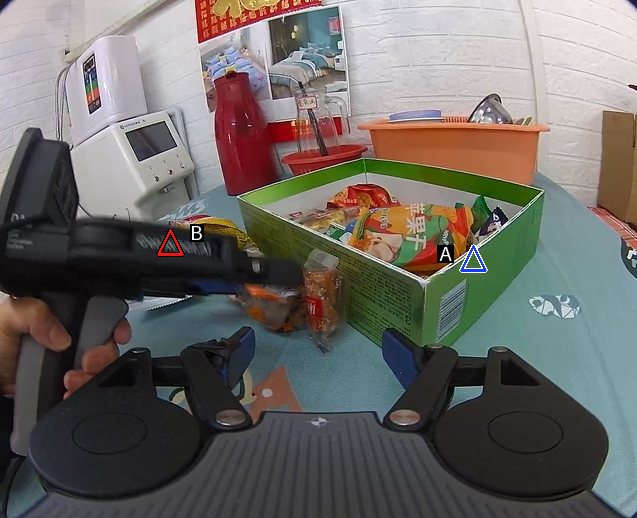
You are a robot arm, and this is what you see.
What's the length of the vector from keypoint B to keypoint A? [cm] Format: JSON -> {"value_cm": 16}
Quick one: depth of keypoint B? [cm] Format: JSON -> {"value_cm": 11}
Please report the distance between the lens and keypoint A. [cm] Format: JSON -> {"value_cm": 16}
